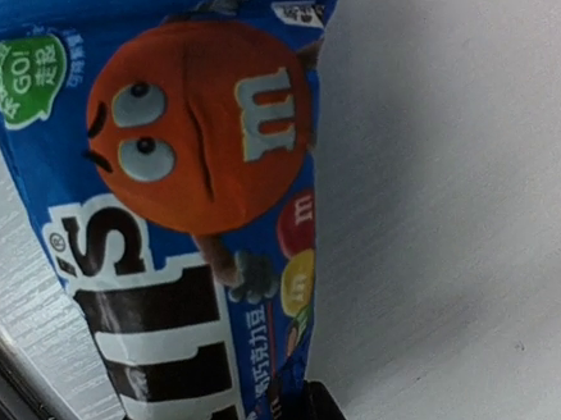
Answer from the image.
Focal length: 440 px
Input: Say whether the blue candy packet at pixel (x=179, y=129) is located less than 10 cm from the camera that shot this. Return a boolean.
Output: True
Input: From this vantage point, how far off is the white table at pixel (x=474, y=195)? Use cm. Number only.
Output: 9.9
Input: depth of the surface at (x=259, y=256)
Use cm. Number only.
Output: 6.5
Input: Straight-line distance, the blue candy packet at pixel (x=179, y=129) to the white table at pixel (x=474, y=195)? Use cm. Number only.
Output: 7.4
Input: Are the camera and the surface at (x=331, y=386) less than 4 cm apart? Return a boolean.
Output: False
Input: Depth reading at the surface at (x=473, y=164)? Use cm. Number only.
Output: 9.8
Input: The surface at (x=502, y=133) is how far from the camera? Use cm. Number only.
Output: 9.8
